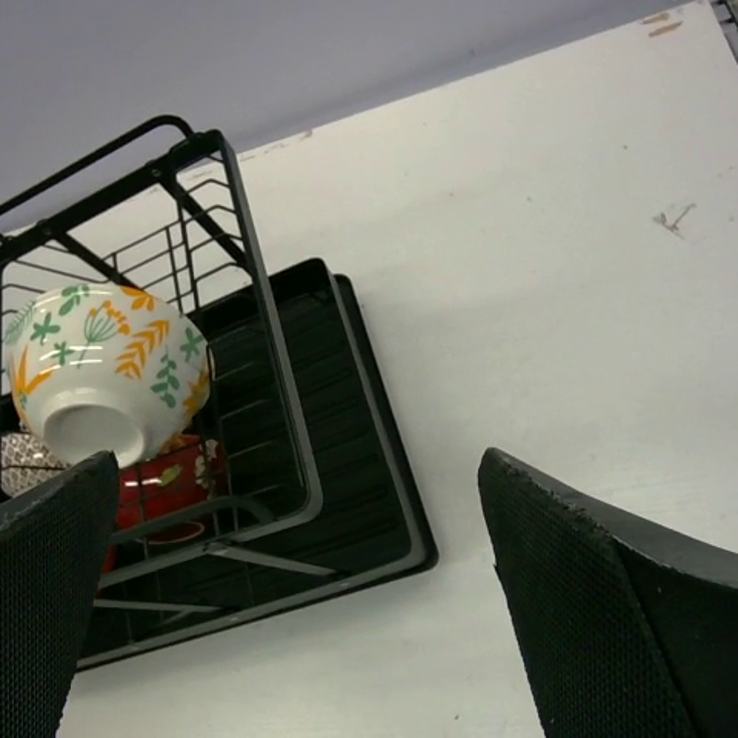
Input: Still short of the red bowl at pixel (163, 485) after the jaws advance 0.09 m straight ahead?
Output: yes
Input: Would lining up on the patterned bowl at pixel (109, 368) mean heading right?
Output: no
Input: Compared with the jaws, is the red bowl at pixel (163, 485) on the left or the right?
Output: left
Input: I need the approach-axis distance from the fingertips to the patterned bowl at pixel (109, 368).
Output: approx. 11.3 cm
